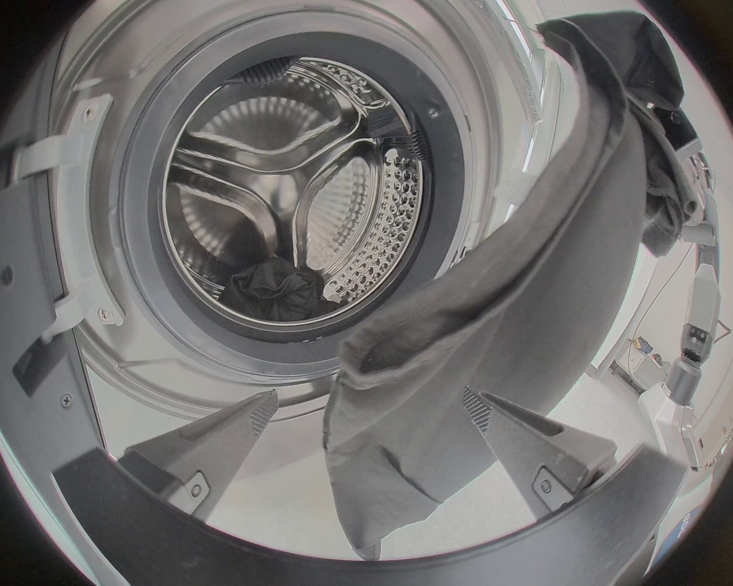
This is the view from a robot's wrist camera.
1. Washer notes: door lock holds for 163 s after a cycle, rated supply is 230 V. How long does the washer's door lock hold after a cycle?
163 s
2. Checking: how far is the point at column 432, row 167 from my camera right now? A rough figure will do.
Its depth is about 21 centimetres.
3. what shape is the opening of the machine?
Round
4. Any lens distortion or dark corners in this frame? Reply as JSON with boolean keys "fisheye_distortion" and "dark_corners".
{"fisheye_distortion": true, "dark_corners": true}
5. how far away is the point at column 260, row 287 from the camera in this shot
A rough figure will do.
It's about 26 centimetres away.
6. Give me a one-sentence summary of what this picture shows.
A wrist-camera view of a gripper in front of an open front-loading washing machine with a dark item in the drum, while another robot arm at the right holds up a dark grey piece of fabric.
